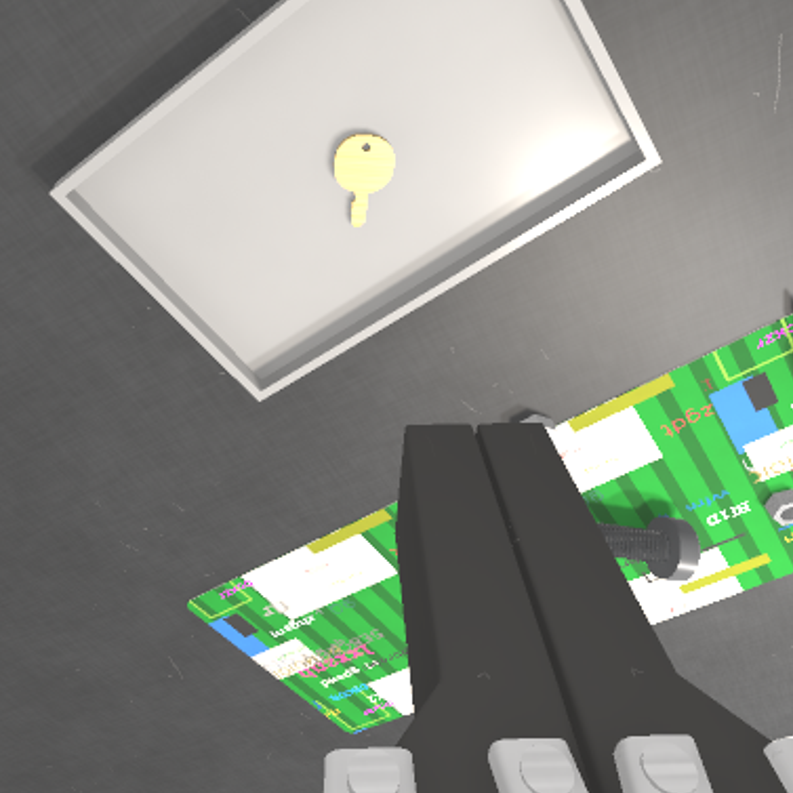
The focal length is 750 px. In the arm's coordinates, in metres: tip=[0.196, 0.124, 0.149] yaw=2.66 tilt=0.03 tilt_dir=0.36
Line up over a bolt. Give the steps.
Bolt: at (657, 545)
Spot straight below the gripper: (355, 63)
Offset right in the picture ≈ 0.194 m
Offset up in the picture ≈ -0.282 m
Picture right, in the arm's axes = (cos(yaw), sin(yaw)) = (cos(2.66), sin(2.66)) = (-0.886, 0.463)
Picture up, in the arm's axes = (-sin(yaw), cos(yaw)) = (-0.463, -0.886)
Move = offset right × picture right + offset up × picture up = 0.194 × (-0.886, 0.463) + (-0.282) × (-0.463, -0.886) = (-0.041, 0.340) m
Goal = tip + move = (0.196, 0.124) + (-0.041, 0.340) = (0.155, 0.464) m
Distance to move = √((-0.041)² + 0.340²) = 0.342 m
Lined up already (within 0.02 m)? 0.342 ≥ 0.02, so no
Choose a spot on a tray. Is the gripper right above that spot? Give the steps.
Tray: at (402, 64)
Spot straight below the gripper: (355, 63)
Offset right in the picture ≈ 0.021 m
Offset up in the picture ≈ -0.001 m
Picture right, in the arm's axes = (cos(yaw), sin(yaw)) = (cos(2.66), sin(2.66)) = (-0.886, 0.463)
Picture up, in the arm's axes = (-sin(yaw), cos(yaw)) = (-0.463, -0.886)
Move = offset right × picture right + offset up × picture up = 0.021 × (-0.886, 0.463) + (-0.001) × (-0.463, -0.886) = (-0.018, 0.011) m
Goal = tip + move = (0.196, 0.124) + (-0.018, 0.011) = (0.178, 0.135) m
Distance to move = √((-0.018)² + 0.011²) = 0.021 m
Lined up (within 0.02 m)? 0.021 ≥ 0.02, so no
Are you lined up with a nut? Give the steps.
Nut: at (787, 507)
Spot straight below the gripper: (355, 63)
Offset right in the picture ≈ 0.274 m
Offset up in the picture ≈ -0.265 m
Picture right, in the arm's axes = (cos(yaw), sin(yaw)) = (cos(2.66), sin(2.66)) = (-0.886, 0.463)
Picture up, in the arm's axes = (-sin(yaw), cos(yaw)) = (-0.463, -0.886)
Move = offset right × picture right + offset up × picture up = 0.274 × (-0.886, 0.463) + (-0.265) × (-0.463, -0.886) = (-0.120, 0.362) m
Goal = tip + move = (0.196, 0.124) + (-0.120, 0.362) = (0.076, 0.486) m
Distance to move = √((-0.120)² + 0.362²) = 0.381 m
Lined up (within 0.02 m)? 0.381 ≥ 0.02, so no
